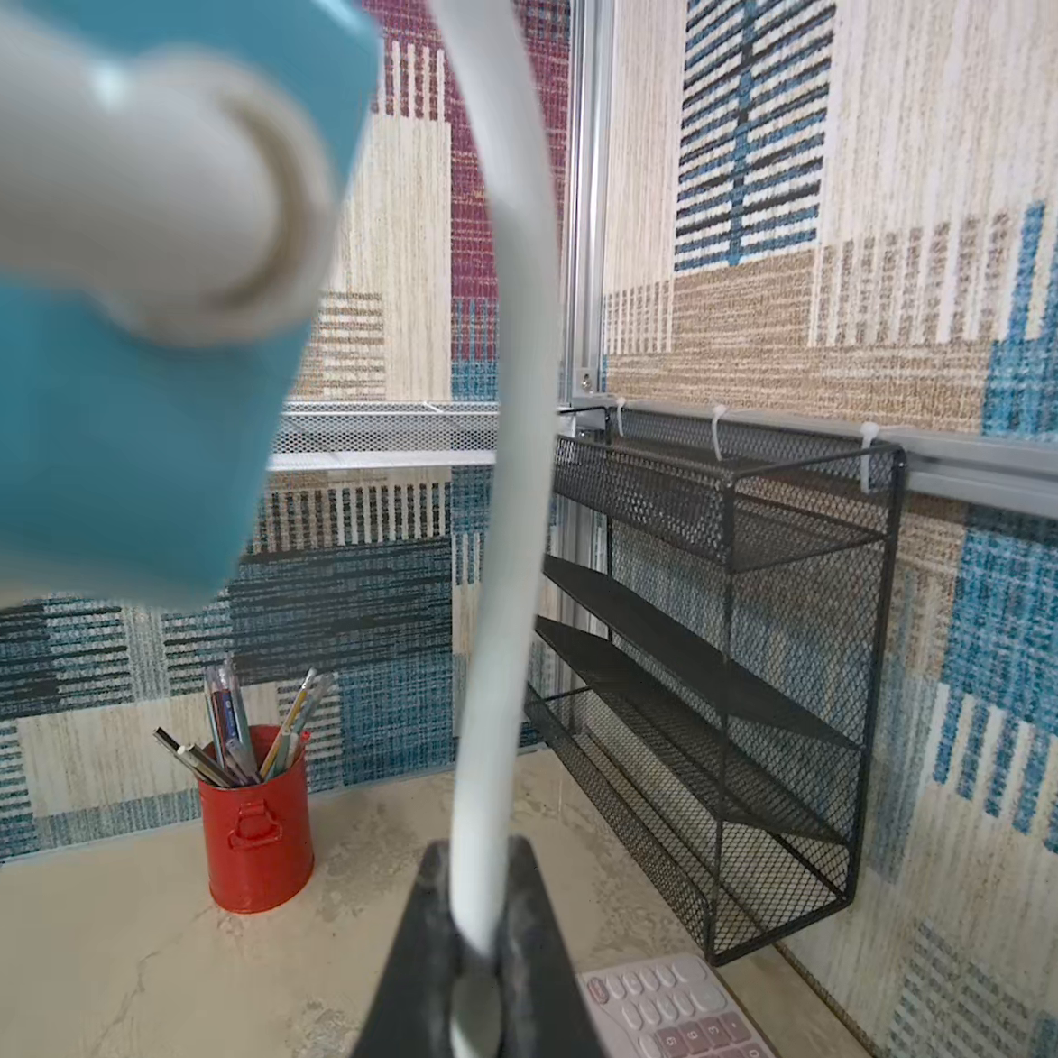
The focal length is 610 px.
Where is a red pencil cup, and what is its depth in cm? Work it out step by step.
Position in the image: (259, 817)
Opposite edges: (203, 827), (309, 822)
Apparent span = sqrt((309 - 203)**2 + (827 - 822)**2) = 106 px
True span ~ 8.6 cm
Distance from the camera = focal length * true span / apparent span = 610 * 8.6 / 106 = 49.5 cm
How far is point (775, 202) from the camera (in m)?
0.451
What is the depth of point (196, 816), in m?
0.706
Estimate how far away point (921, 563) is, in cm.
38.2
